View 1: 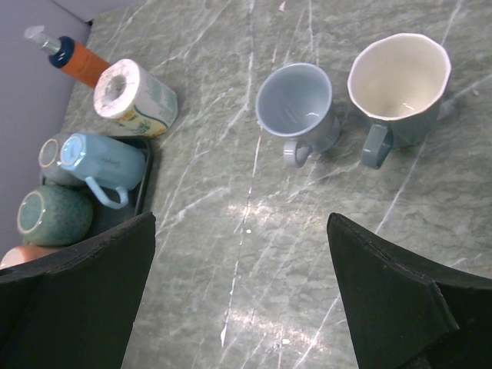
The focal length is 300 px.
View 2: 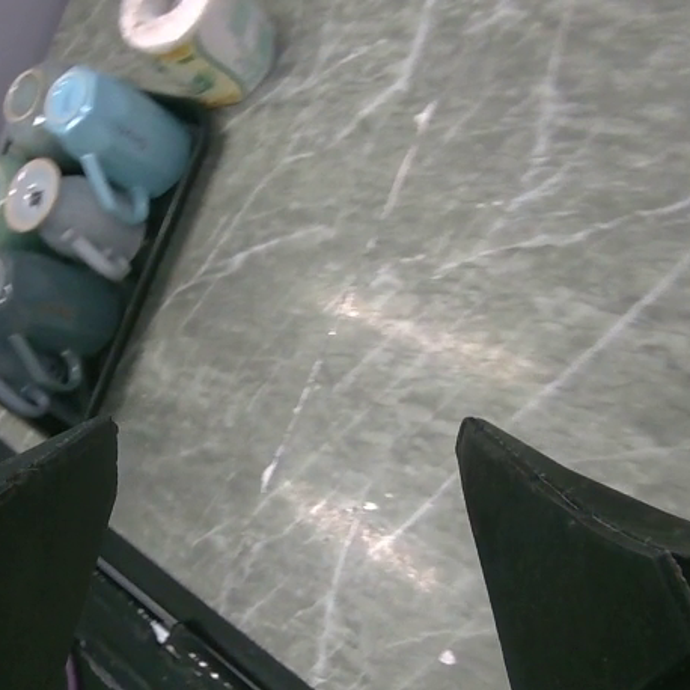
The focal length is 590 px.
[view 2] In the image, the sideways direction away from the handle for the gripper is right.
